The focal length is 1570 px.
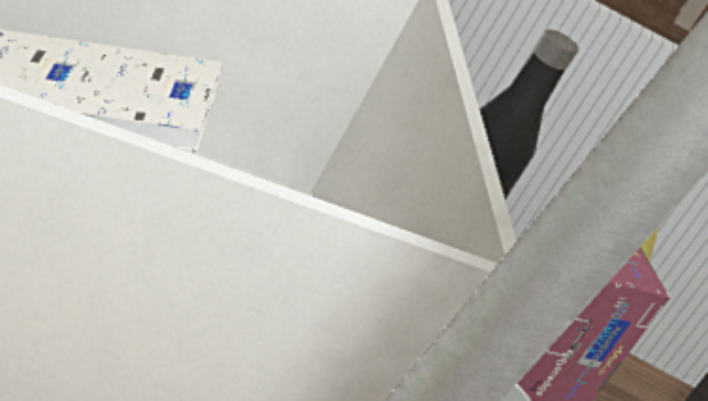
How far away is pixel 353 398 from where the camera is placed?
3.141 ft

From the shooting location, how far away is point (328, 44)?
1259 mm

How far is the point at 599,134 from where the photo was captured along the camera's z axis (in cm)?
166.8

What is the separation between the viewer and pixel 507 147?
1.243m

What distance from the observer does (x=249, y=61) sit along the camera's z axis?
49.66 inches

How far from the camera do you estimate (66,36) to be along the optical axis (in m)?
1.235

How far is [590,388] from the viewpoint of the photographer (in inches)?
43.55

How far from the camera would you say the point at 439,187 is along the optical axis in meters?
1.068
